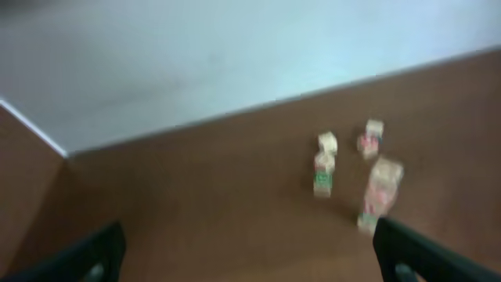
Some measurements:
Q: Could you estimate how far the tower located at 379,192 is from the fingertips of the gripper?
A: approx. 30.1cm
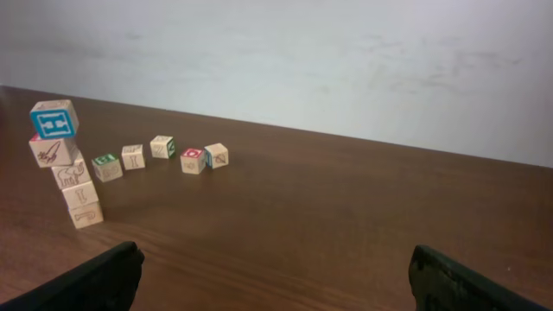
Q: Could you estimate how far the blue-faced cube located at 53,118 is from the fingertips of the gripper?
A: approx. 29.5cm
